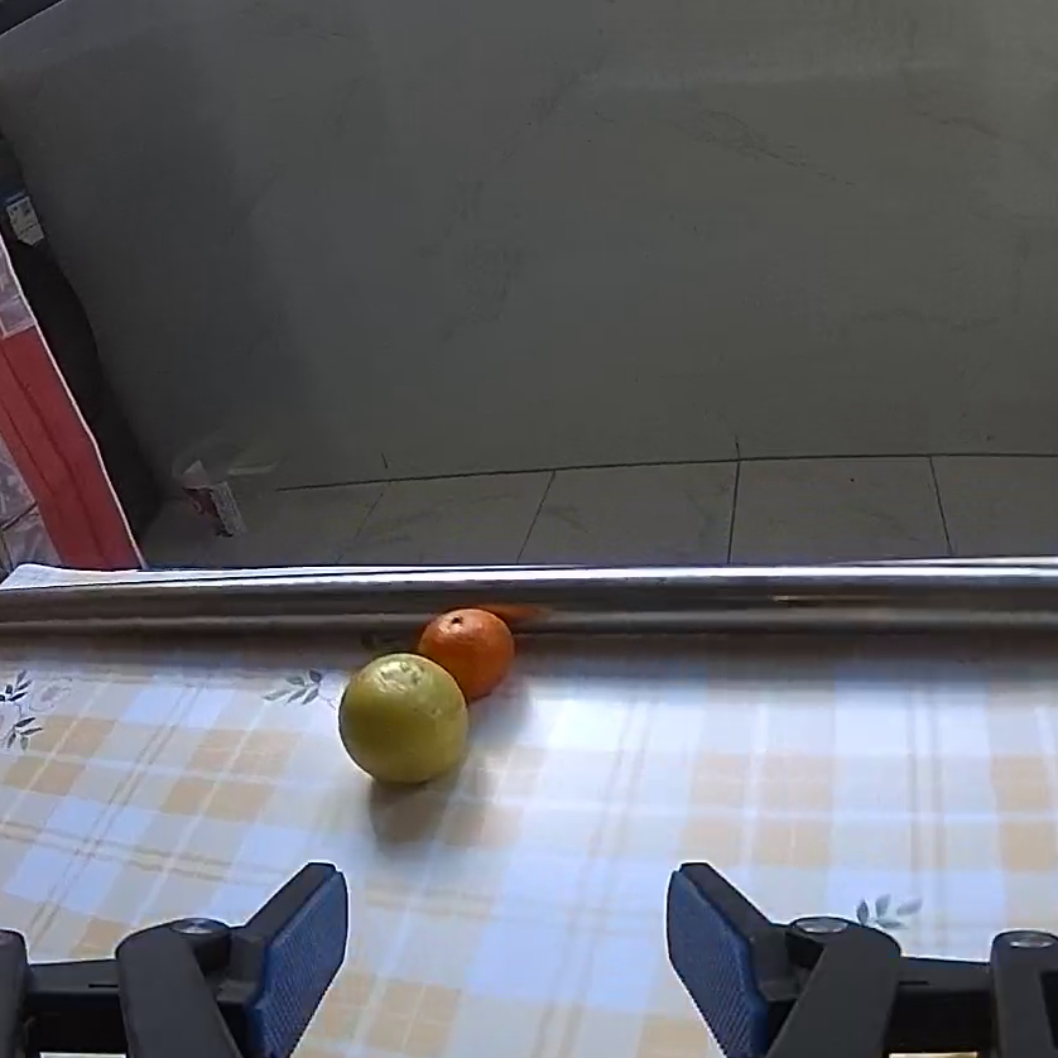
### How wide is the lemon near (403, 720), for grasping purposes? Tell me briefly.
My estimate is 4.6 centimetres.

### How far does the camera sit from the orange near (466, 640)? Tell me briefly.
Maybe 36.6 centimetres.

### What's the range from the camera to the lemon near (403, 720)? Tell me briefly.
Around 33.1 centimetres.

